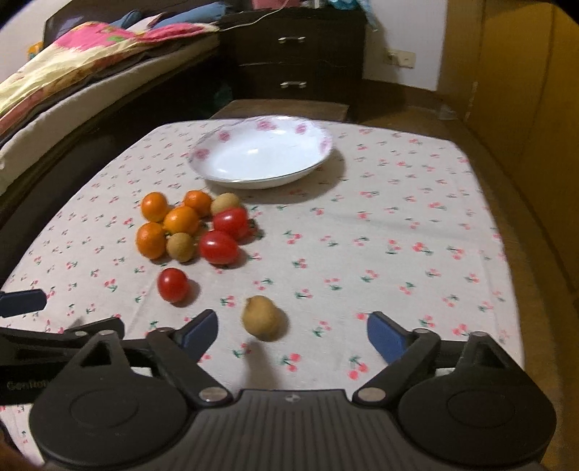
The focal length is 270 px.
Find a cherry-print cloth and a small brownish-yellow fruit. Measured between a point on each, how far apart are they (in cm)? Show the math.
Cherry-print cloth: at (391, 228), depth ≈ 25.8 cm
Small brownish-yellow fruit: at (180, 244), depth ≈ 23.0 cm
Gap in the image plane ≈ 20.2 cm
Depth gap = 25.8 - 23.0 = 2.8 cm
Distance = √(gap in the image plane² + depth gap²) = √(20.2² + 2.8²) = 20.4 cm
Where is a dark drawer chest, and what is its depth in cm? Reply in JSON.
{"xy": [296, 53], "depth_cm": 84.6}
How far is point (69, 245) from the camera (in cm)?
25.9
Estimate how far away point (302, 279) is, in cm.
22.6
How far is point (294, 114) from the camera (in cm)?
49.3
